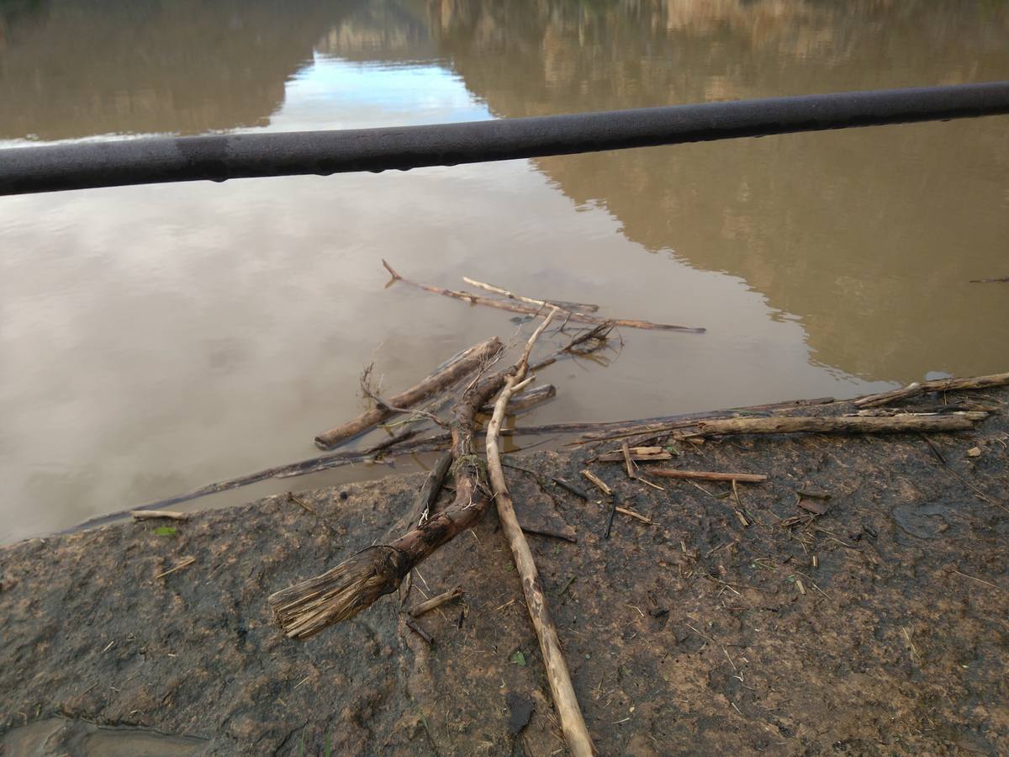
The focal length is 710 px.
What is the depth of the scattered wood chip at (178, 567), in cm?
255.9
